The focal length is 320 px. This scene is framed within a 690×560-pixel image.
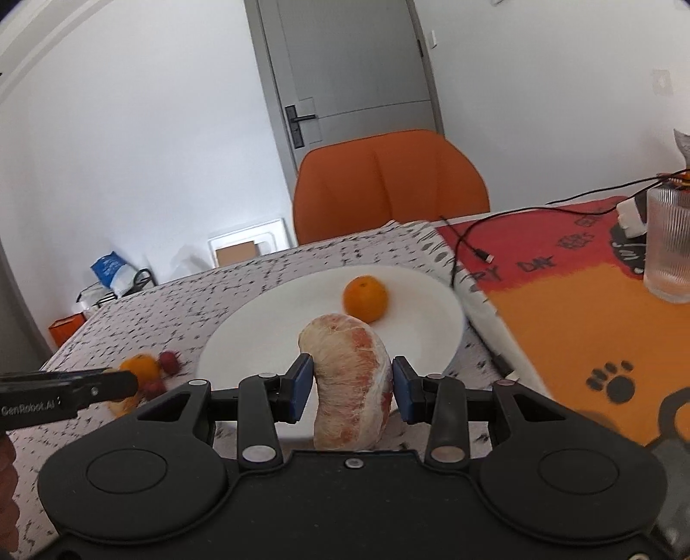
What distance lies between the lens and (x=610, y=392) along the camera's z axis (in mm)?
160

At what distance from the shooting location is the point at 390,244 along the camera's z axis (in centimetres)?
44.6

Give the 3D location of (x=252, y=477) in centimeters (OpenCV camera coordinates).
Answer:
(-1.9, 3.5, 4.9)

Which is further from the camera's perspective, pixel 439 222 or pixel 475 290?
pixel 439 222

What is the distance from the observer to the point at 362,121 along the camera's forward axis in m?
1.532

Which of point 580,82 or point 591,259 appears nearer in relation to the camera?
point 591,259

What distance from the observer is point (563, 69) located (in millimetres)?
555

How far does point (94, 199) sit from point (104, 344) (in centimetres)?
185.9

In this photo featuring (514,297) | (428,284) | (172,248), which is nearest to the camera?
(428,284)

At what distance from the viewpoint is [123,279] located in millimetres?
1589

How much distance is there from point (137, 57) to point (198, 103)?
585 mm

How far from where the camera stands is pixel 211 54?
50.44 inches

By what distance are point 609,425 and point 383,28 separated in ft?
6.108

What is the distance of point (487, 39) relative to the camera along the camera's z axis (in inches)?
32.35

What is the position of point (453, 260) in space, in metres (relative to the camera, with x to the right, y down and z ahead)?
(0.111, -0.027, 0.350)

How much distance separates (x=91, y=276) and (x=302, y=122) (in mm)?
1806

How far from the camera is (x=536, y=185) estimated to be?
90.5cm

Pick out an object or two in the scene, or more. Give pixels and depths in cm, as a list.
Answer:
- orange [365,298]: 27.2 cm
- pomelo segment [352,384]: 11.8 cm
